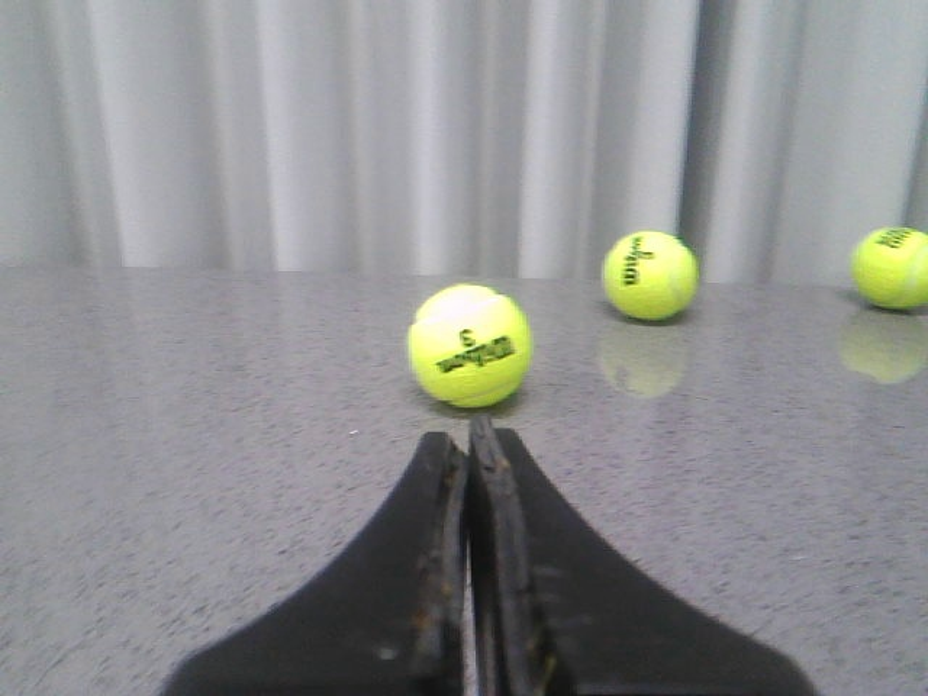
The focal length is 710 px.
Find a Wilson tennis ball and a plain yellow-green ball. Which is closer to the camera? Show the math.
Wilson tennis ball: at (648, 268), depth ≈ 51.7 cm
Plain yellow-green ball: at (469, 340), depth ≈ 36.6 cm
Compare the depths: 36.6 < 51.7
Closer to the camera: plain yellow-green ball
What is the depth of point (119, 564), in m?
0.267
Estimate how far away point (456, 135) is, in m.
0.637
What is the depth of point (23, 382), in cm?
42.7
